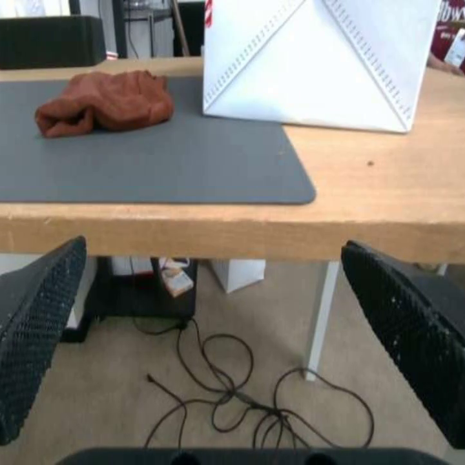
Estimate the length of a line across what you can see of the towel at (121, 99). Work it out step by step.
True size ~ 13.4 cm
Opposite edges: (38, 108), (171, 95)
Size in pixels = sqrt((171 - 38)**2 + (108 - 95)**2) = 134 px
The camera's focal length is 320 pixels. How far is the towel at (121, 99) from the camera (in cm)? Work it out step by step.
Distance = focal length * true size / size in pixels = 320 * 13.4 / 134 = 32.0 cm
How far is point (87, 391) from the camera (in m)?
1.045
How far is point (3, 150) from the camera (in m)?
0.285
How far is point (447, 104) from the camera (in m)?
0.363
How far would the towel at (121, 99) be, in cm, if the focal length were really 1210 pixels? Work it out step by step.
Distance = focal length * true size / size in pixels = 1210 * 13.4 / 134 = 121.0 cm
